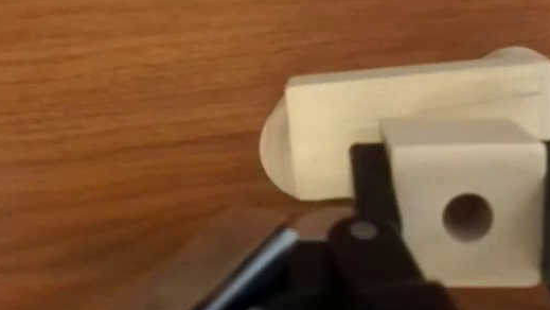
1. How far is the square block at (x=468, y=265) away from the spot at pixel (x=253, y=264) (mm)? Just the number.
60
